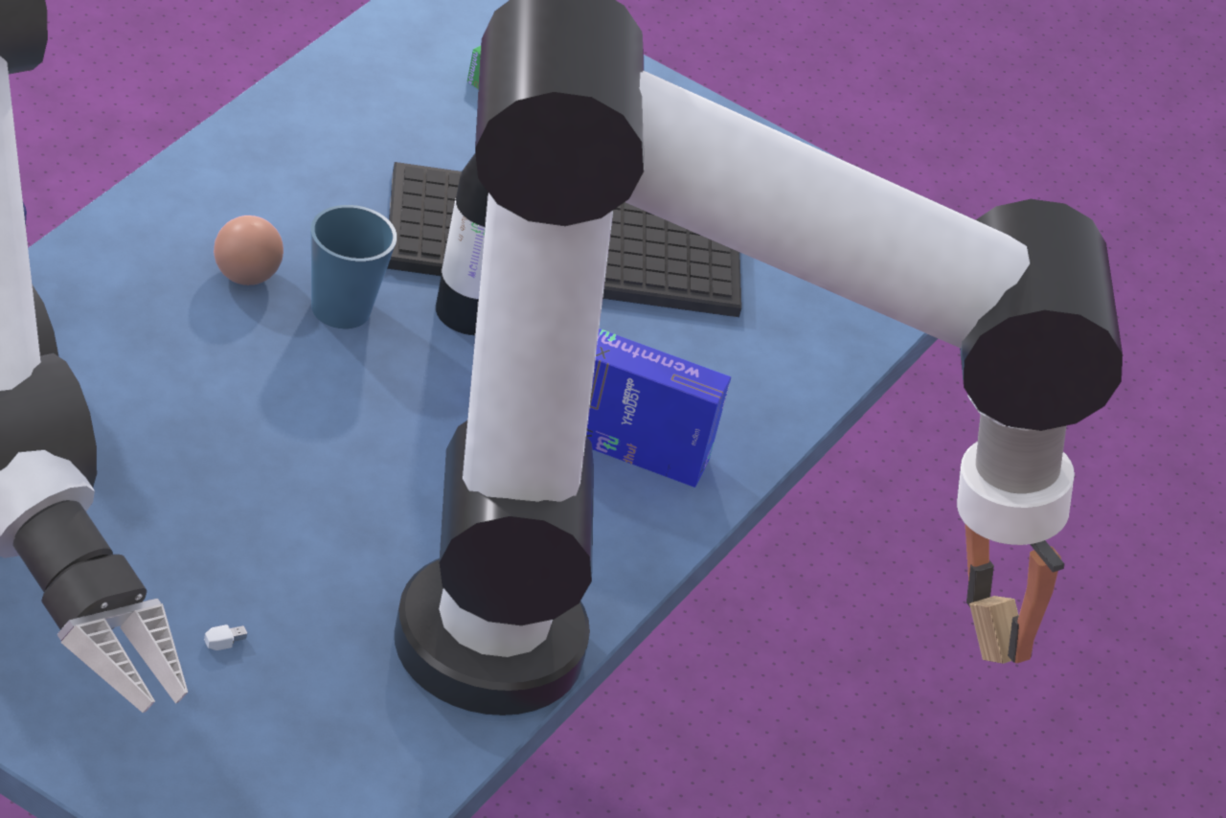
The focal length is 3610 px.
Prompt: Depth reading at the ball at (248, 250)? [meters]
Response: Approximately 2.92m.

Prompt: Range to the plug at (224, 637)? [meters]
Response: 2.65m from the camera.

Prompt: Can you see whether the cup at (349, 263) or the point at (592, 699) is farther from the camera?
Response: The point at (592, 699) is farther.

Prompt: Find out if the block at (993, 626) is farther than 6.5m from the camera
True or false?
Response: False.

